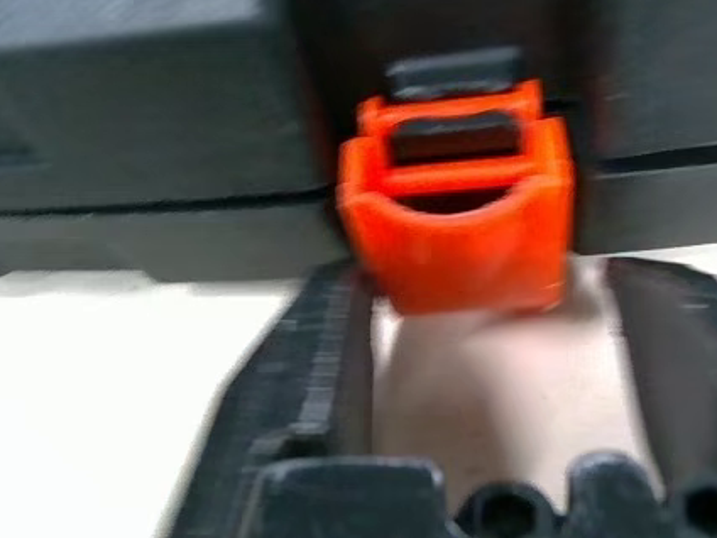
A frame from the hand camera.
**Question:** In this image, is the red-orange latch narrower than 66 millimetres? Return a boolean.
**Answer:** True

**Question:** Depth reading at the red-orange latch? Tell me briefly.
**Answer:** 82 millimetres from the camera.

